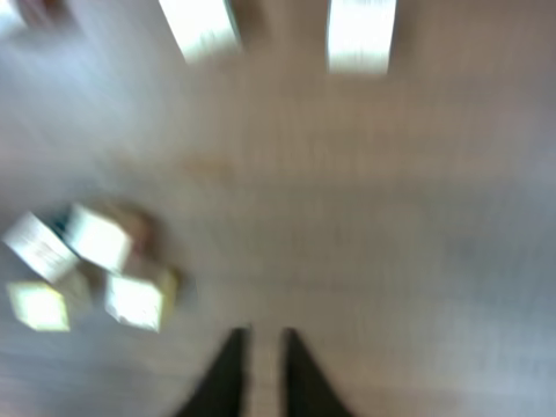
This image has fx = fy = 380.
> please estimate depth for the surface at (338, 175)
It's about 23.9 cm away.
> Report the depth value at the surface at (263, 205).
Depth: 24.7 cm.
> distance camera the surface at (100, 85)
It's roughly 23.4 cm from the lens.
